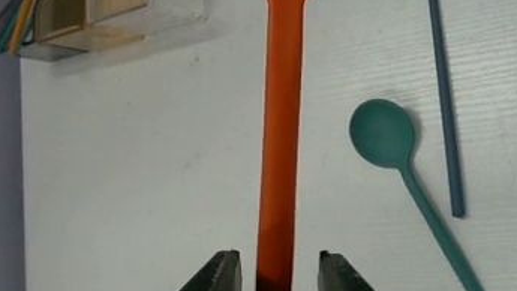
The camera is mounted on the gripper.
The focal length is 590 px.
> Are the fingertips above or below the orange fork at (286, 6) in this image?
Below.
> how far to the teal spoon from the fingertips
9.4 inches.
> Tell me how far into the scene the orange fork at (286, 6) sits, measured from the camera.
4.7 inches.
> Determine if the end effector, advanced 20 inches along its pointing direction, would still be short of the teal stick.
No.
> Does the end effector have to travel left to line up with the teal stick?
No.
